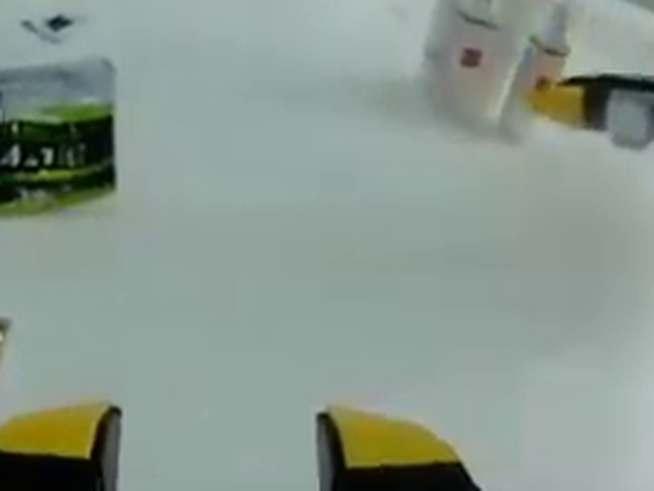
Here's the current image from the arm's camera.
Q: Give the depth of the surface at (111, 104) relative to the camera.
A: Around 31.7 cm.
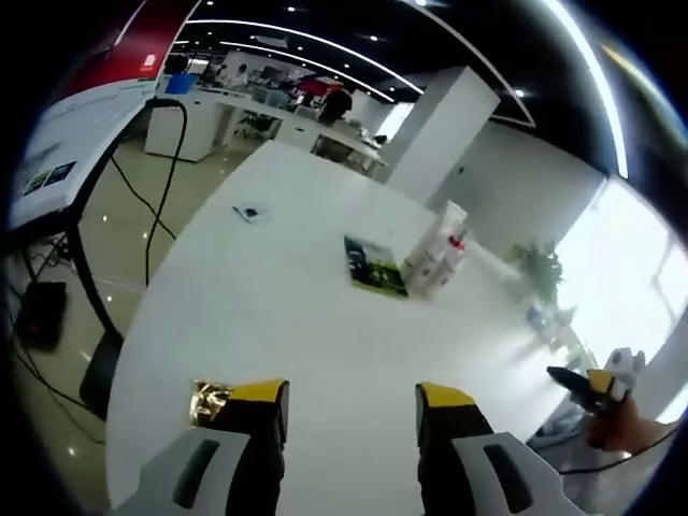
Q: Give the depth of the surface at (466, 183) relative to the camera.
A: Around 290.0 cm.
